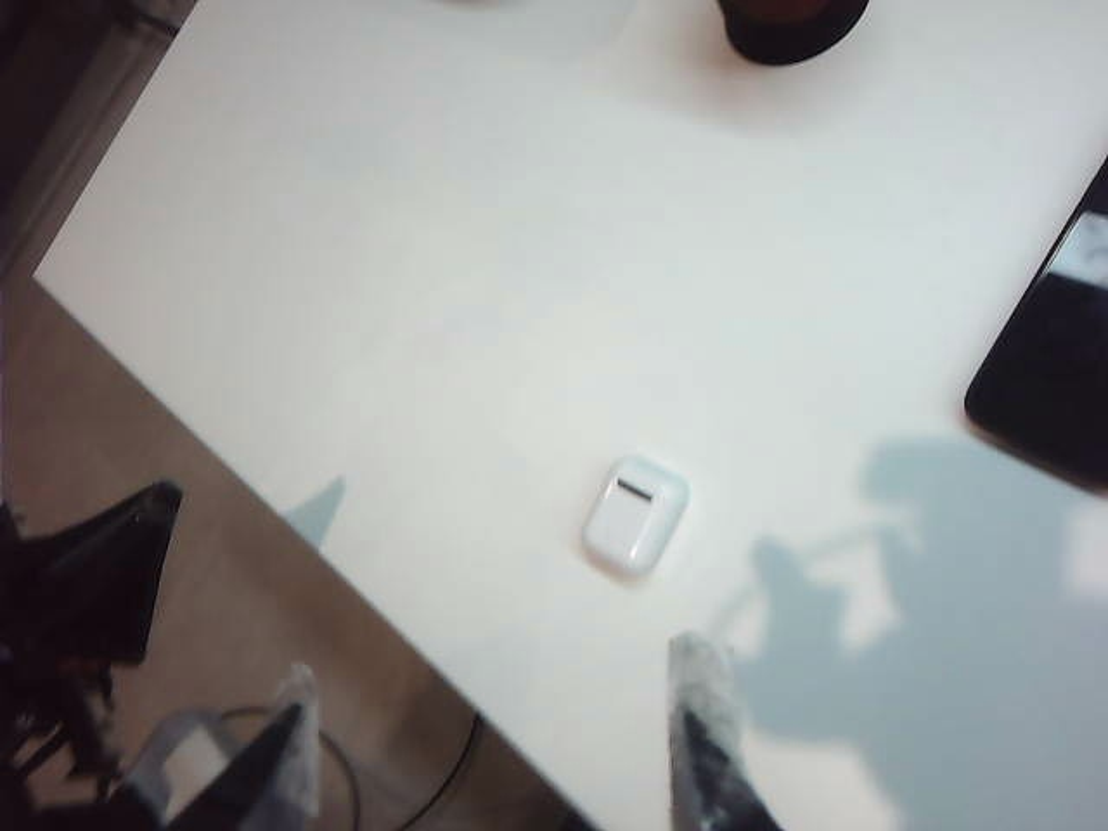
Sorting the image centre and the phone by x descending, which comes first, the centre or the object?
the object

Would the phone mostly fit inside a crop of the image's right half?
yes

